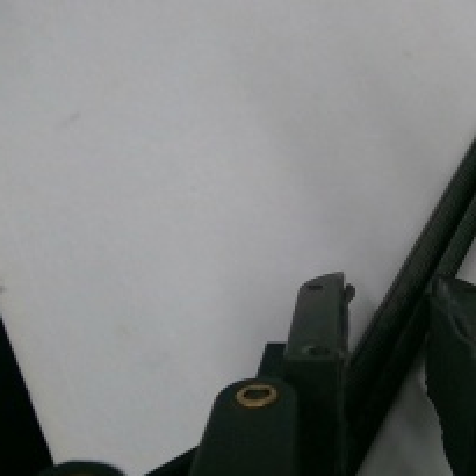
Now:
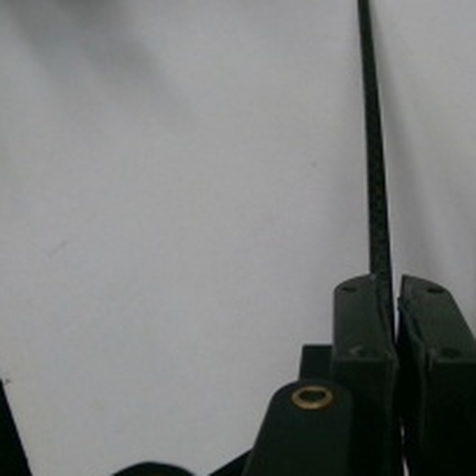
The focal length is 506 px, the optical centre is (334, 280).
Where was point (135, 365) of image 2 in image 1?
[173, 285]
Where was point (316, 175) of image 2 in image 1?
[411, 68]
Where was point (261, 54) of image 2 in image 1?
out of view
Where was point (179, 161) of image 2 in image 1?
[232, 27]
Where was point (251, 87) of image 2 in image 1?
out of view
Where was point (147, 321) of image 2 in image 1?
[188, 230]
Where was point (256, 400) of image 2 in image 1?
hidden
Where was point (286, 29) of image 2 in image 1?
out of view
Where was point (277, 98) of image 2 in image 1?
out of view
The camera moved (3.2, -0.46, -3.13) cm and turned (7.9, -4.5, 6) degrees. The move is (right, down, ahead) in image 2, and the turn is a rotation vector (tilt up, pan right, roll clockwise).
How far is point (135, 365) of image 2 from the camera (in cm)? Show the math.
Match in image 1: (173, 285)
Lens distortion: small
With the camera's turn undone = (173, 285) rotated by (-7.9, 4.5, -6) degrees = (219, 369)
Parallax in x = 219 − 135 = 84 px
Pixels from centre = 219 − 334 = -115 px
Depth = (focal length × move right − pixels from centre × move ahead) ÷ parallax = (506 × 3.2 − (-115) × (-3.13)) ÷ 84 = (1619.2 − 359.95) ÷ 84 = 1259.25 ÷ 84 = 15.0 cm
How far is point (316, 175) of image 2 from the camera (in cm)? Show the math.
Match in image 1: (411, 68)
Lens distortion: small
With the camera's turn undone = (411, 68) rotated by (-7.9, 4.5, -6) degrees = (429, 135)
Parallax in x = 429 − 316 = 113 px
Pixels from centre = 429 − 334 = 95 px
Depth = (focal length × move right − pixels from centre × move ahead) ÷ parallax = (506 × 3.2 − 95 × (-3.13)) ÷ 113 = (1619.2 − (-297.35)) ÷ 113 = 1916.55 ÷ 113 = 17.0 cm
